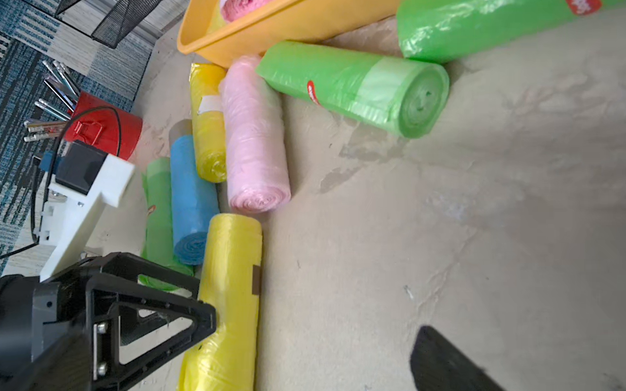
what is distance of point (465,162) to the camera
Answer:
About 20.3cm
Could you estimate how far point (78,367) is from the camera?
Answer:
About 8.3cm
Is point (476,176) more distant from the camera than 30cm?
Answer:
Nope
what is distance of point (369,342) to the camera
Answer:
About 20.6cm
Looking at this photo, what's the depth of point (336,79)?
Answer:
About 22.4cm
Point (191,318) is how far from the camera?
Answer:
About 21.8cm
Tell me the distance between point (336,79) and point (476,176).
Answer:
About 9.7cm
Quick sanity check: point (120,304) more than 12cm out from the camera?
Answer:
Yep
